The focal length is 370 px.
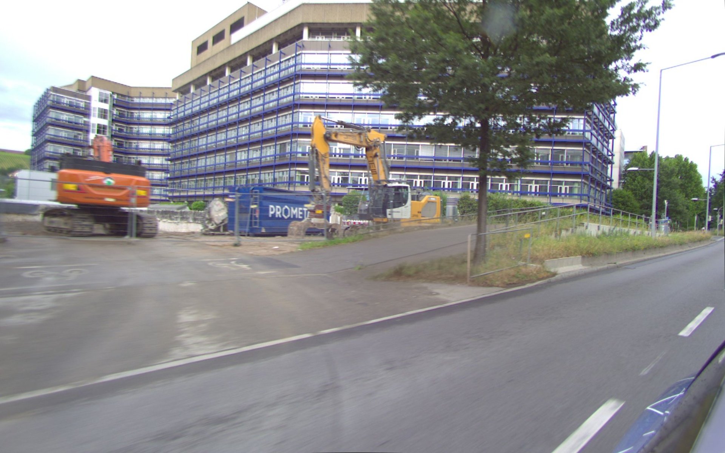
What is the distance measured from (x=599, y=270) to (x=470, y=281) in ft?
20.0

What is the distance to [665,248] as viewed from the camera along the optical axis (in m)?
21.9

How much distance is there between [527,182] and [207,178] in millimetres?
52338

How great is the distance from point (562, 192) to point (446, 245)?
43.3 metres

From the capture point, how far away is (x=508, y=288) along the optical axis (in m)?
8.82

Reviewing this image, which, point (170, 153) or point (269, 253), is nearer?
point (269, 253)

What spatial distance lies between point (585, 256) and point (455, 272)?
22.5ft

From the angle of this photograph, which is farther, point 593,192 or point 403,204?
point 593,192

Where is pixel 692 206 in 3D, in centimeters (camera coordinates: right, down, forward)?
(7047, -321, 7887)

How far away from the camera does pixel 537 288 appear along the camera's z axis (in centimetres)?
894

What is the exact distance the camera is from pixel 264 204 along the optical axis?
1937 centimetres

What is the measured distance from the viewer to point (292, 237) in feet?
56.0

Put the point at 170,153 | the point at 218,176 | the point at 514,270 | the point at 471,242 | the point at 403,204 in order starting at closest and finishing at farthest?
the point at 514,270 → the point at 471,242 → the point at 403,204 → the point at 218,176 → the point at 170,153

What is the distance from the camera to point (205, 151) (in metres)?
67.0

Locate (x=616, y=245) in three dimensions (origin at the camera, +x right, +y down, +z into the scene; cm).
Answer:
(1101, 97, 1592)

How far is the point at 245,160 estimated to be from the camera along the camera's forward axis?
58.9 metres

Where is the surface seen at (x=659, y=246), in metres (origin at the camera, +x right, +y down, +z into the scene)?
(16.76, 1.29, 20.82)

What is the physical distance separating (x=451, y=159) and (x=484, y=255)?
128ft

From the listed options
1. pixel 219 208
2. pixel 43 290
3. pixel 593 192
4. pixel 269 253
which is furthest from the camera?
pixel 593 192

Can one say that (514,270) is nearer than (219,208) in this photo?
Yes

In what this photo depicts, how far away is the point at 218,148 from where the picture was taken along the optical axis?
214ft

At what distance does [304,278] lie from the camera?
8517 millimetres

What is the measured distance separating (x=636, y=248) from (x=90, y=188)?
22985 mm
